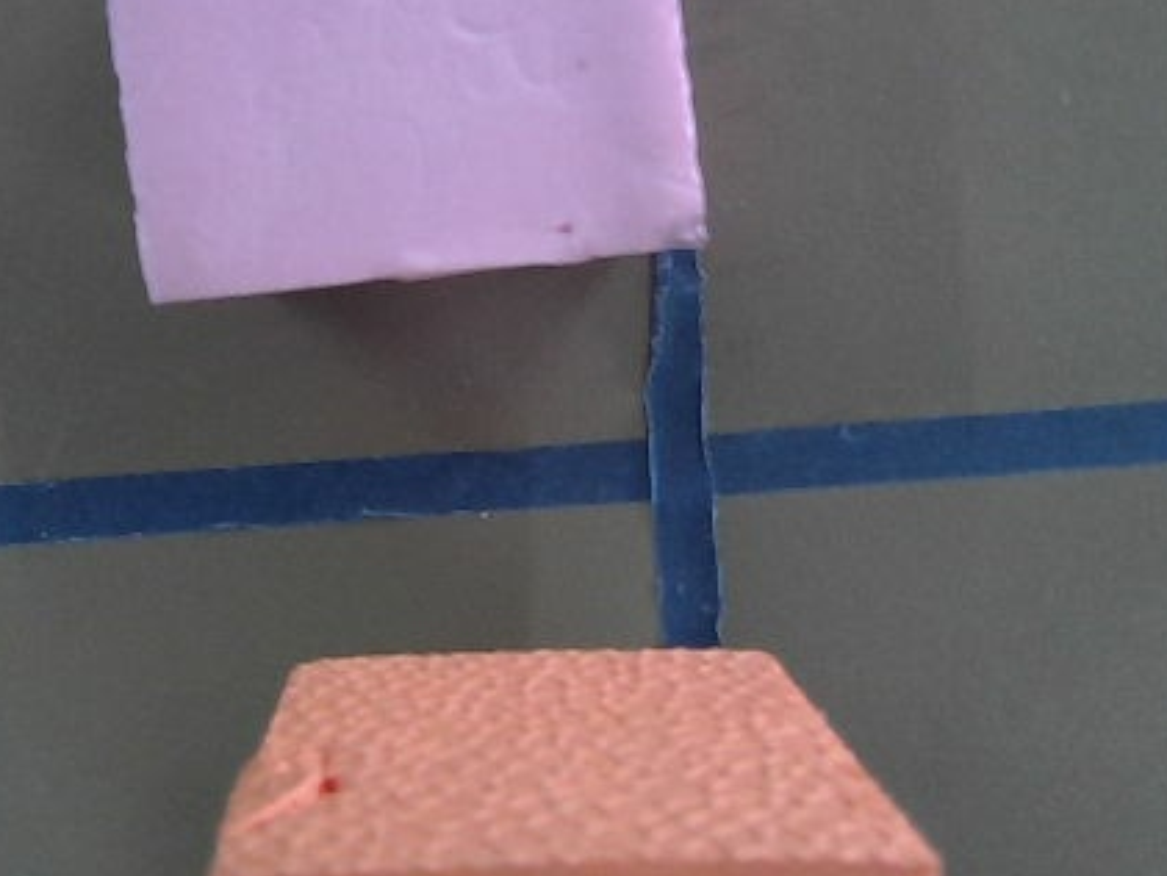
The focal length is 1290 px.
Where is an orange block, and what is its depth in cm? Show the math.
Pixel: (467, 783)
Endpoints: (237, 785), (877, 785)
Size in pixels = 877 - 237 = 640 px
True size: about 5.4 cm
Depth = focal length * true size / size in pixels = 1290 * 5.4 / 640 = 10.9 cm
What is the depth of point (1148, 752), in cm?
20.1
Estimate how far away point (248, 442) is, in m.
0.200
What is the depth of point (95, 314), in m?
0.199
